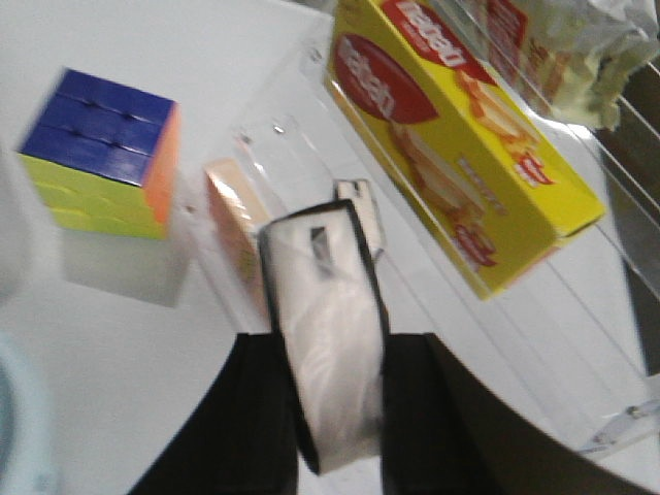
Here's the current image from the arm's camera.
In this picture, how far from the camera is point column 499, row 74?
Maybe 29.4 cm.
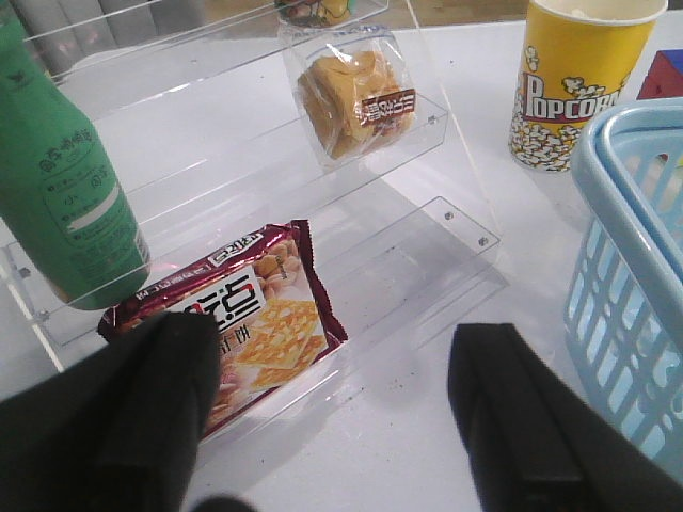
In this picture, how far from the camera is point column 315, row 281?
Maybe 38.3 cm.
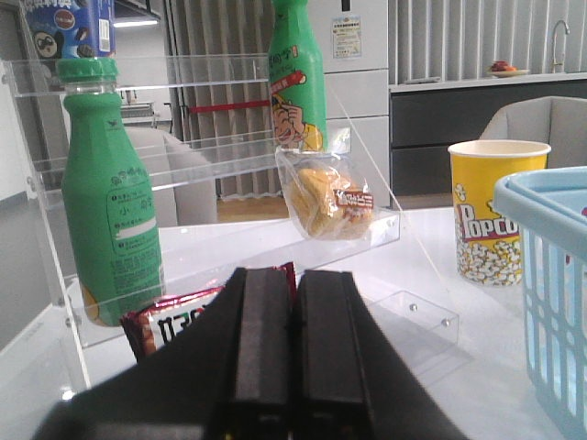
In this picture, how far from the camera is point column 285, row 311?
Maybe 10.0 cm.
